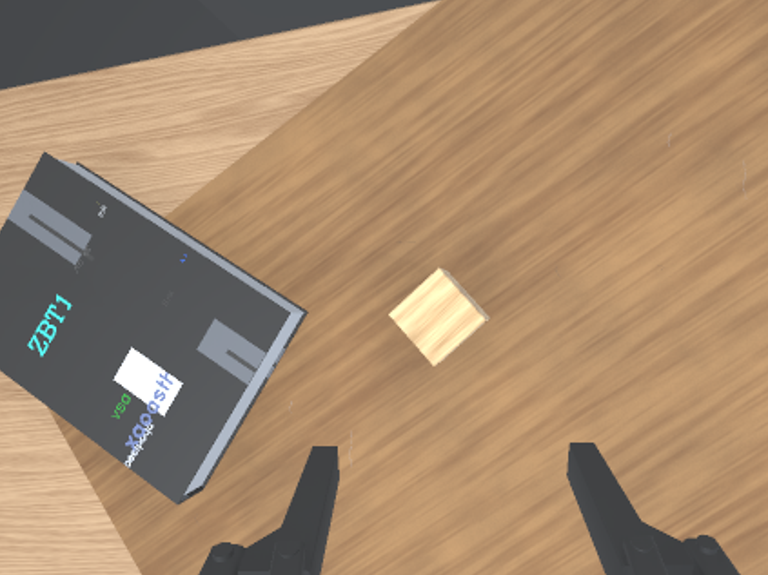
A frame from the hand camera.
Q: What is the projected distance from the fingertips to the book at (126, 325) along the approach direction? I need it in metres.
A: approx. 0.15 metres
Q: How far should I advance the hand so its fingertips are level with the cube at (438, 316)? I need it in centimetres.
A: approx. 11 centimetres
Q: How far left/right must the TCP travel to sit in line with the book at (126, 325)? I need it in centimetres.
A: left by 17 centimetres
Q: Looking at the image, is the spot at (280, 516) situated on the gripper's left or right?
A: left
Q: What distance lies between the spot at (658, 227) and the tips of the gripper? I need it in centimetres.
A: approx. 19 centimetres
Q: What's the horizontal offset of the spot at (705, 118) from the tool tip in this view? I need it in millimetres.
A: right by 139 millimetres
